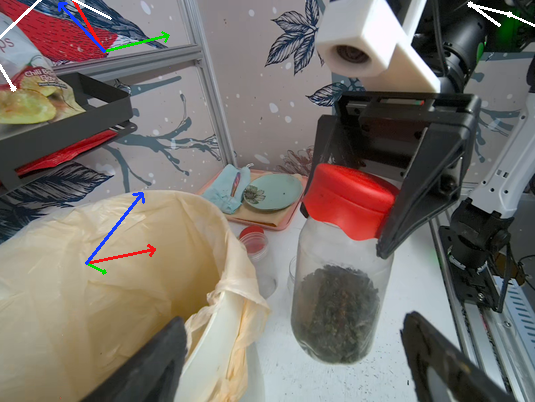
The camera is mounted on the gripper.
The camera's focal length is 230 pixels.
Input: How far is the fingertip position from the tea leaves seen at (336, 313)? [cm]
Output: 7.5cm
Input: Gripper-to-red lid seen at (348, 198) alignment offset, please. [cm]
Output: Right: 3.5cm, up: 2.6cm
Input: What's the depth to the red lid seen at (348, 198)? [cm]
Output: 13.7cm
